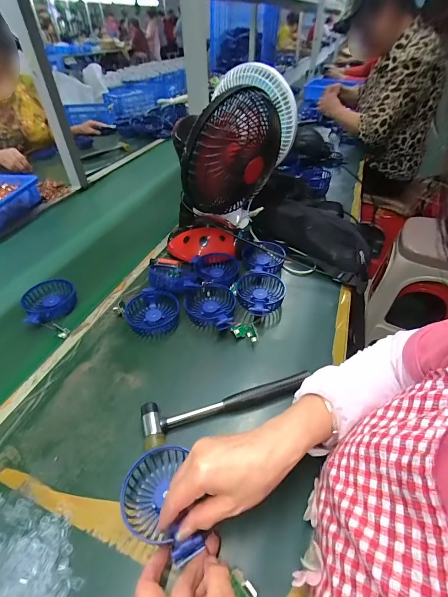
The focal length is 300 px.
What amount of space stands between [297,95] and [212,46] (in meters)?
0.890

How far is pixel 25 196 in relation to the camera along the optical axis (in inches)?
32.06

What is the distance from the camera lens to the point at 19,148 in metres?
1.136

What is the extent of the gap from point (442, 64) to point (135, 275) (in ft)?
3.428

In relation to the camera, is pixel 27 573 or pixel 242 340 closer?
pixel 27 573

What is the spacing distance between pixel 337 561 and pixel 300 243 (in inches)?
20.98

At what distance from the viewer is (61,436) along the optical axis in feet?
1.283

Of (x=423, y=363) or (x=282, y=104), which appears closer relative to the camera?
(x=423, y=363)

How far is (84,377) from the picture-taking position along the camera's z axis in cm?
44.9

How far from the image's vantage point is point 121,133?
130.1cm

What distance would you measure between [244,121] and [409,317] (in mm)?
1742

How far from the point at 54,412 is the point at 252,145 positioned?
49.6 centimetres

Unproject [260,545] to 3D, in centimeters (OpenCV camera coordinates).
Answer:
(3.8, 25.9, 31.7)

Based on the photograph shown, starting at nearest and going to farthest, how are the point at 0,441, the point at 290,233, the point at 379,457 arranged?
the point at 379,457
the point at 0,441
the point at 290,233

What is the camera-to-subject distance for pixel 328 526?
0.861 ft

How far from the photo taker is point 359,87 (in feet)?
3.464

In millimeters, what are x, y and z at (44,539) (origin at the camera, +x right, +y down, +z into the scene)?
(-182, 243, 306)

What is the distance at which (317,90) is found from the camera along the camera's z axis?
1.294 m

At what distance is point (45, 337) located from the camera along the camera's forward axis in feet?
1.868

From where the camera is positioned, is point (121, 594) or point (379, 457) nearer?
point (379, 457)

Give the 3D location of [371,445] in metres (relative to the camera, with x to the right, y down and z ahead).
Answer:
(0.124, 0.123, 0.254)

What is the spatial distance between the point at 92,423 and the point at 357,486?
0.326 m

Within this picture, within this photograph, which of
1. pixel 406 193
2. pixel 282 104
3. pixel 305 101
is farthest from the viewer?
pixel 305 101
